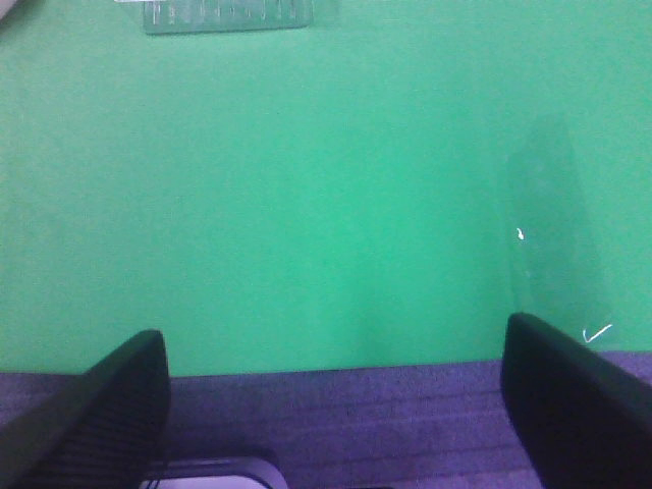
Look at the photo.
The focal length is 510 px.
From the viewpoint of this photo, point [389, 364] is 311 mm away.
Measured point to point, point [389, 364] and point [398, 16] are 240 mm apart.
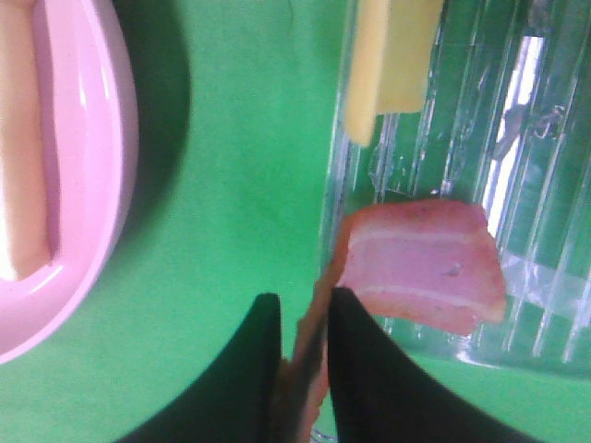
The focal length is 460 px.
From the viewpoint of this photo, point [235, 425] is 65 mm away.
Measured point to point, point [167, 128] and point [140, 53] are 27 mm apart.
